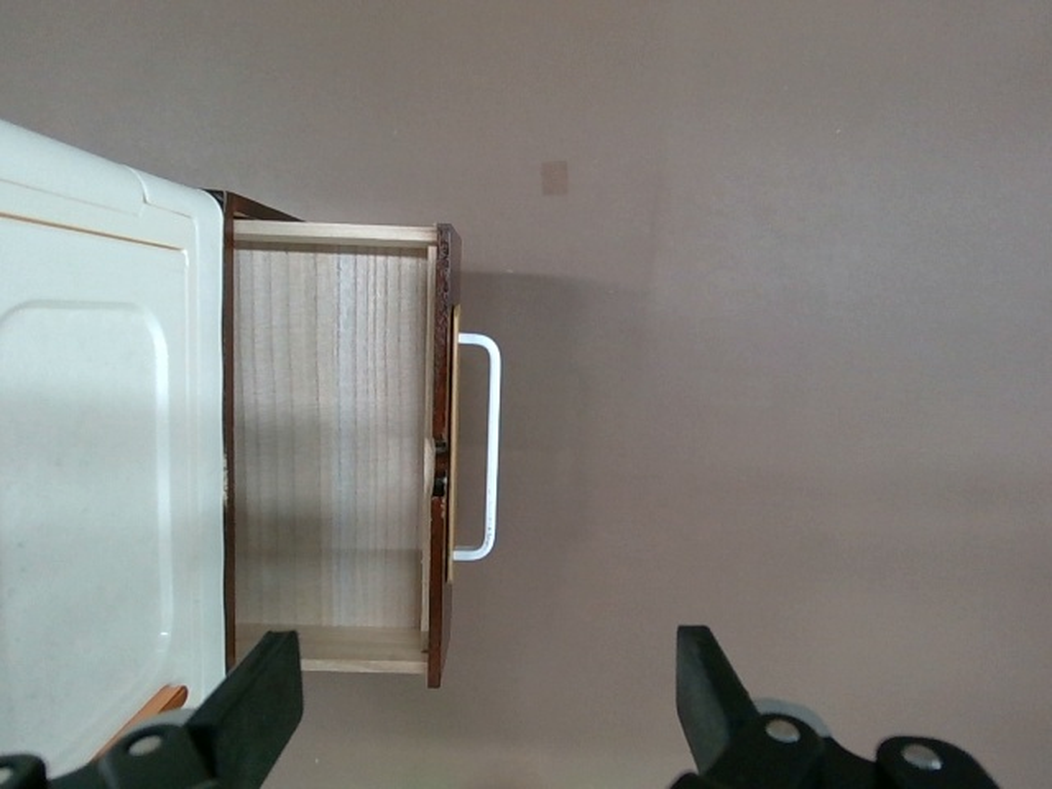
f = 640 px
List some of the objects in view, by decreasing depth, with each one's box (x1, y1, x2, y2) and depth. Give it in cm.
wooden drawer: [217, 192, 460, 687], 48.0 cm
orange wooden stick: [94, 685, 189, 759], 35.9 cm
white plastic cabinet: [0, 123, 225, 773], 30.6 cm

